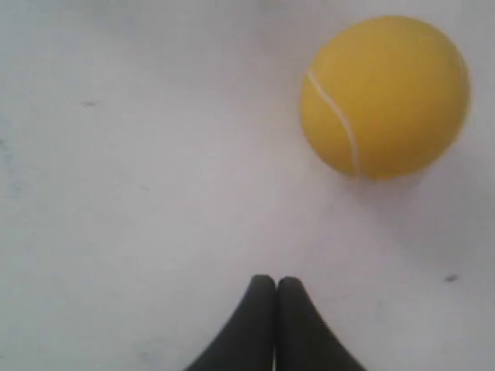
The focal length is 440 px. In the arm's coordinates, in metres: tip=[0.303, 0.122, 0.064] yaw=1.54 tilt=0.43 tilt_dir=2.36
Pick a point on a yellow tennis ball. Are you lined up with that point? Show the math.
Yellow tennis ball: pixel (384, 93)
Going straight down, the gripper lands at: (228, 265)
Gap right in the image ≈ 0.037 m
Gap up in the image ≈ 0.063 m
Image right, in the arm's axes = (cos(yaw), sin(yaw)) = (cos(1.54), sin(1.54)) = (0.031, 1.000)
Image up, in the arm's axes = (-sin(yaw), cos(yaw)) = (-1.000, 0.031)
Move = gap right · image right + gap up · image up = 0.037 · (0.031, 1.000) + 0.063 · (-1.000, 0.031) = (-0.062, 0.039) m
Goal = tip + move = (0.303, 0.122) + (-0.062, 0.039) = (0.241, 0.161) m
Distance to move = √((-0.062)² + 0.039²) = 0.073 m
Lined up (within 0.02 m)? 0.073 ≥ 0.02, so no
